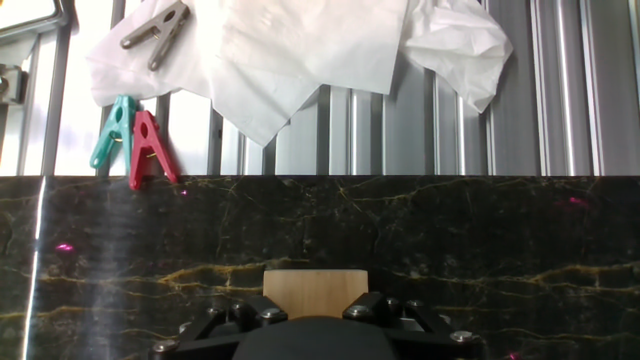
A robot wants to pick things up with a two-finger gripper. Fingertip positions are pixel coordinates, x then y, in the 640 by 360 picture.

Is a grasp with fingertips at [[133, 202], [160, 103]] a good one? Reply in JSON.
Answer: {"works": true}

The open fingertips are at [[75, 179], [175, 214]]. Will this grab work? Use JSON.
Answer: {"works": false, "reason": "slips"}

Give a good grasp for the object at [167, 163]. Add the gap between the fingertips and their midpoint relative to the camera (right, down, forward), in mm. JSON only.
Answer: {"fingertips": [[90, 139], [191, 168]], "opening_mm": 76, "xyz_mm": [-131, -16, 325]}

